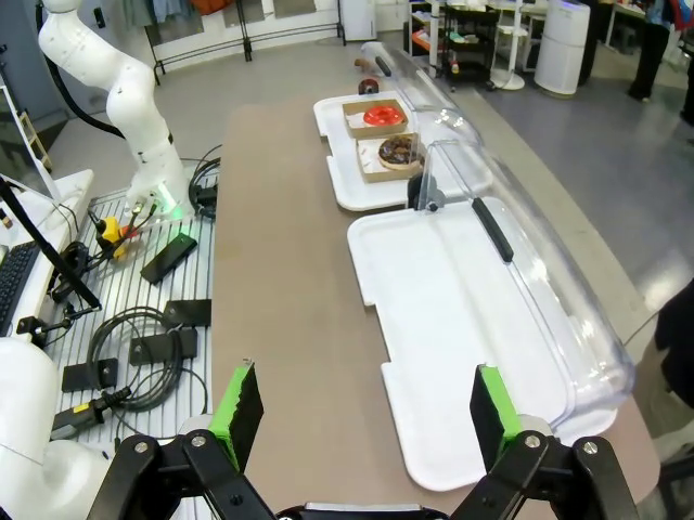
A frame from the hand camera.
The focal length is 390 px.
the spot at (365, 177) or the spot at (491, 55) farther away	the spot at (491, 55)
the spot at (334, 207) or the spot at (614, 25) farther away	the spot at (614, 25)
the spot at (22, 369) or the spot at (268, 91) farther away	the spot at (268, 91)
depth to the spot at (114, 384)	67 cm
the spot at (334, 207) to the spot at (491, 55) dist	284 cm
